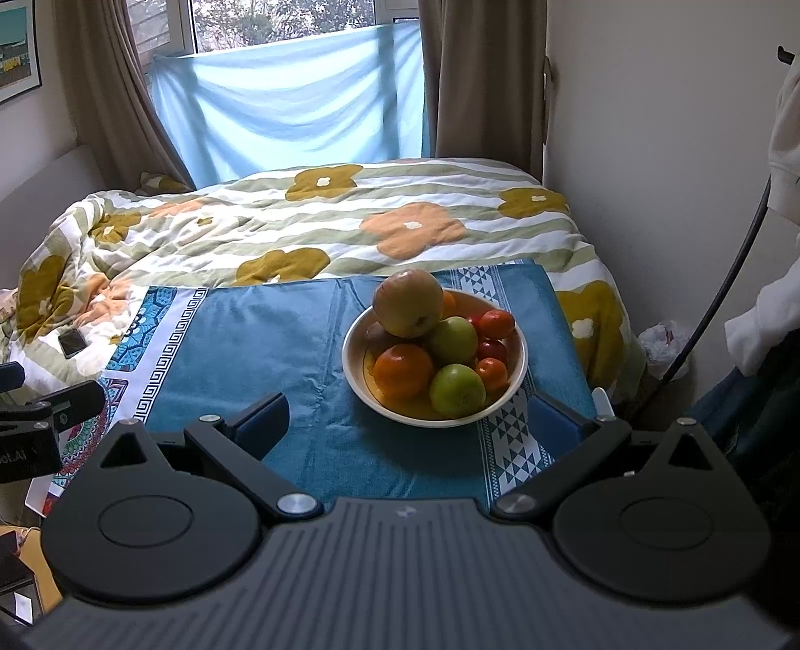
Moving the cloth at (481, 48) toward the white bowl at (468, 303): up or down, as seen in the picture?
Down.
From this view, does the green apple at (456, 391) appear wider than 11 centimeters? Return a boolean.
False
On screen, must the cloth at (481, 48) move down or up to reach the green apple?
Down.
Destination is the cloth at (481, 48). Moving the white bowl at (468, 303) there: closer to the camera or farther from the camera?
Farther.
